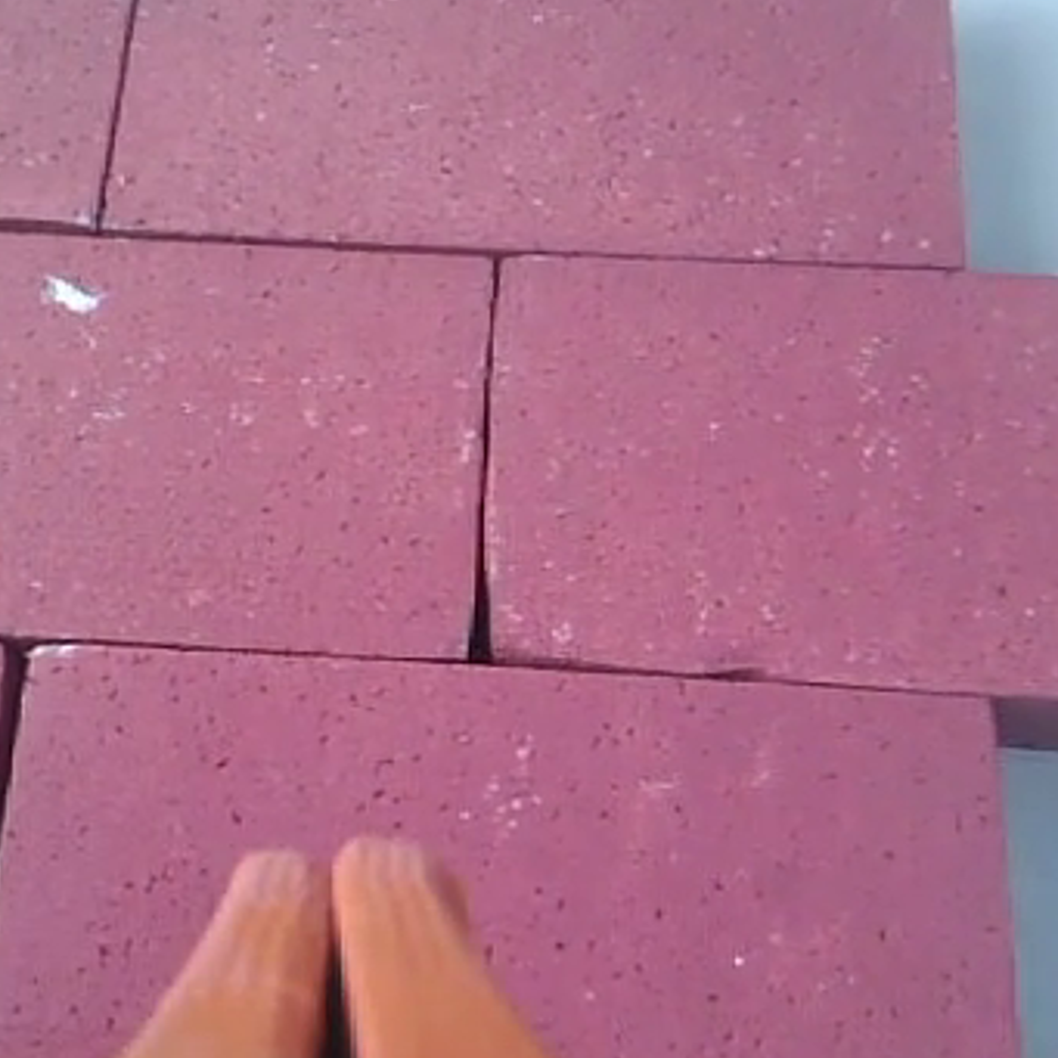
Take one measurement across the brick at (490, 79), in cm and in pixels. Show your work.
True span ≈ 23.6 cm
Edge pixels: (130, 67), (955, 95)
Span in the image = √((955 − 130)² + (95 − 67)²) = 825 px
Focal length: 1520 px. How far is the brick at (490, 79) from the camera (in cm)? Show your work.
Depth = focal length × true span / span in the image = 1520 × 23.6 / 825 = 43.5 cm
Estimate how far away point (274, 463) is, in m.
0.41
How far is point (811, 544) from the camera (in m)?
0.39
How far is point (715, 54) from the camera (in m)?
0.44
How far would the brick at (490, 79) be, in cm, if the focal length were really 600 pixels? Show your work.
Depth = focal length × true span / span in the image = 600 × 23.6 / 825 = 17.2 cm
